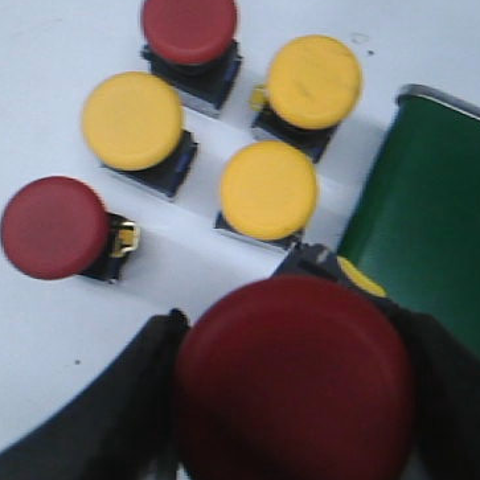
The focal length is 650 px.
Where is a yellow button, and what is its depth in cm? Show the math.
Position in the image: (132, 118)
Edge pixels: (82, 120), (181, 120)
Span in the image = 181 - 82 = 99 px
True span ≈ 3.7 cm
Distance from the camera = focal length · true span / span in the image = 650 · 3.7 / 99 = 24.3 cm
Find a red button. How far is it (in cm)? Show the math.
Position in the image: (188, 13)
Edge pixels: (142, 17), (236, 17)
Span in the image = 236 - 142 = 94 px
True span ≈ 3.6 cm
Distance from the camera = focal length · true span / span in the image = 650 · 3.6 / 94 = 24.9 cm
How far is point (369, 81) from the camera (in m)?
0.334
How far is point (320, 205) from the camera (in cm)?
32.2
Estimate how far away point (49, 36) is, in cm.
32.5
